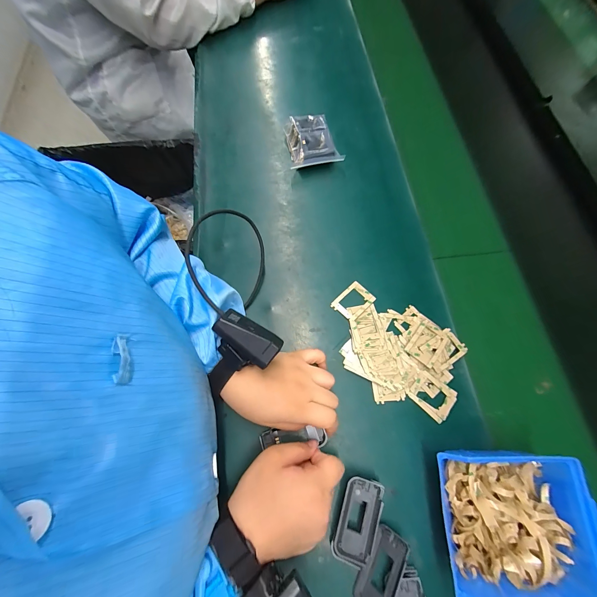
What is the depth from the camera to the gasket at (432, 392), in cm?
34.1
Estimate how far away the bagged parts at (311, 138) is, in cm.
46.3
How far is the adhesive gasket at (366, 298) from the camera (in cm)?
38.4
